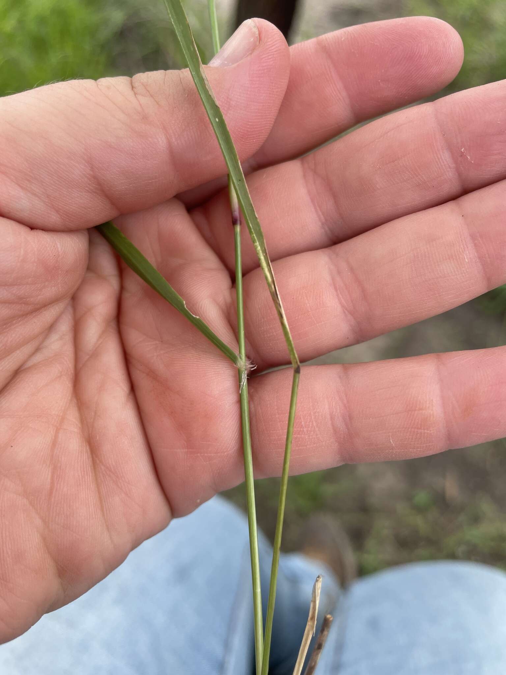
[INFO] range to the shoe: 0.905 metres
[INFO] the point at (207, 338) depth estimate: 0.618 metres
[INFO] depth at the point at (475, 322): 1.008 metres
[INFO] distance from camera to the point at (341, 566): 0.914 metres
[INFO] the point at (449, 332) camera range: 0.999 metres
